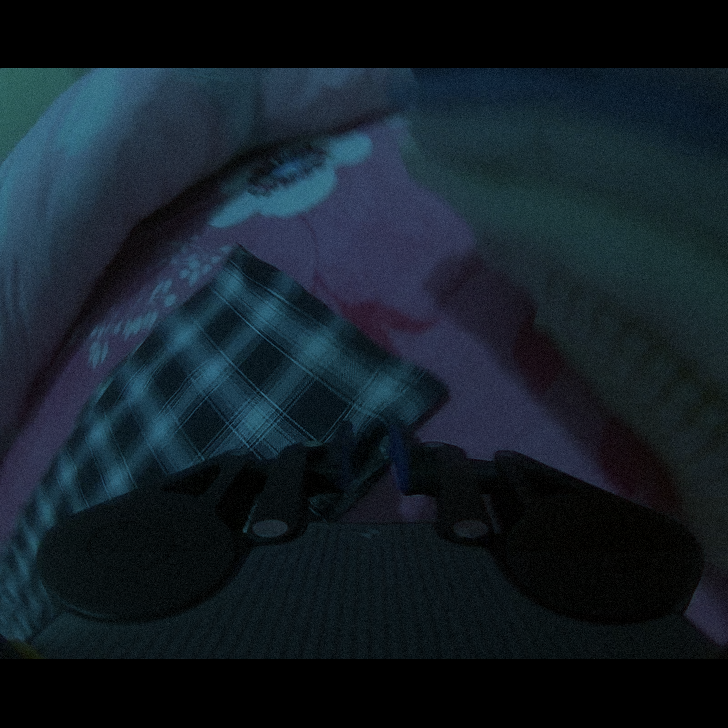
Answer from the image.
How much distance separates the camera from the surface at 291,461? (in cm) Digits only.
8.8

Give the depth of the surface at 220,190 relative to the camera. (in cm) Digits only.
34.6

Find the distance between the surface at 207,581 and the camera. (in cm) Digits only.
4.5

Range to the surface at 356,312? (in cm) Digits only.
23.1

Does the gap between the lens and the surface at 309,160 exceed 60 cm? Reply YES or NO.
NO

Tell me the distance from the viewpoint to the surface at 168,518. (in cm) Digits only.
5.7

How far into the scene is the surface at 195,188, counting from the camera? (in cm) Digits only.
35.5

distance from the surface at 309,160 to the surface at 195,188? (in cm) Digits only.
16.1

